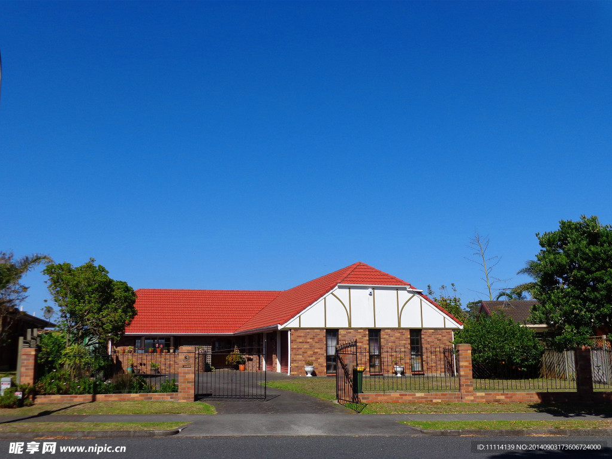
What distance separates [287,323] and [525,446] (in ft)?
63.4

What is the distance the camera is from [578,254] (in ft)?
50.2

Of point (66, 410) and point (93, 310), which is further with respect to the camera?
point (93, 310)

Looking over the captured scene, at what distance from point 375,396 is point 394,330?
14931 millimetres

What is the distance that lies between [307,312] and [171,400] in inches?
569

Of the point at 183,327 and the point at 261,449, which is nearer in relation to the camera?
the point at 261,449

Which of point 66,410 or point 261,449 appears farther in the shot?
point 66,410

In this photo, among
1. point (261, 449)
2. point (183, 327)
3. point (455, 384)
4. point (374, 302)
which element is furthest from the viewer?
point (183, 327)

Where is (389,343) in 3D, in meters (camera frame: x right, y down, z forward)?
(4.72, 6.44, 31.68)

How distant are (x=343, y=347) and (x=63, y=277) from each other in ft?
36.9

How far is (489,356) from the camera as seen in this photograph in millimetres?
26603

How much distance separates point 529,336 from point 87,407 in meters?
20.1

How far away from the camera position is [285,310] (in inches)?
1377

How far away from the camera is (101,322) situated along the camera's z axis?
22.6 m

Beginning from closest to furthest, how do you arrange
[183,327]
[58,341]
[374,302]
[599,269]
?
[599,269] < [58,341] < [374,302] < [183,327]

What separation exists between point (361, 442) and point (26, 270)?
886 inches

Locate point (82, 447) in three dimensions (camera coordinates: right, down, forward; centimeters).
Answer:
(-451, 441, 1130)

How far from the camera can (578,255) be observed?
15.3m

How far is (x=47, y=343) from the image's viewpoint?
18676 millimetres

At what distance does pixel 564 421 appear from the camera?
14.4 m

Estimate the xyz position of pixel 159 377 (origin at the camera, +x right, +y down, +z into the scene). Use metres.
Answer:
(-7.01, 7.08, 26.82)

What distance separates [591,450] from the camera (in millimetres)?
11394

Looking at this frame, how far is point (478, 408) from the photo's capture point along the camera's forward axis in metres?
16.3
